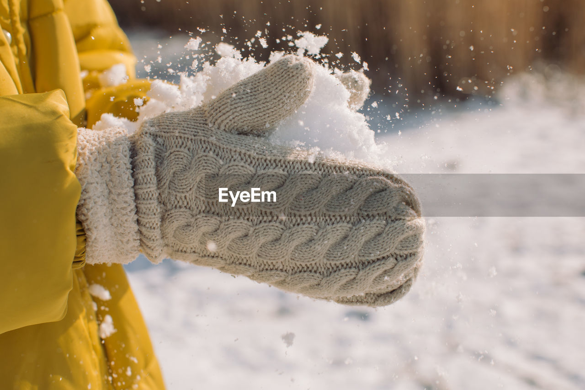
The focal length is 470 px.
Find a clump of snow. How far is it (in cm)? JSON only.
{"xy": [295, 130], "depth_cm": 37.9}
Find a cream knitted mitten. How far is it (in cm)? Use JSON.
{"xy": [250, 238], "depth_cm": 34.8}
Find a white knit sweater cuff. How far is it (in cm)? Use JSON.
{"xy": [107, 196], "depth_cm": 32.0}
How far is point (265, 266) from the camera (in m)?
0.358
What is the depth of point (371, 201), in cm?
35.3
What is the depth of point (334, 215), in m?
0.352
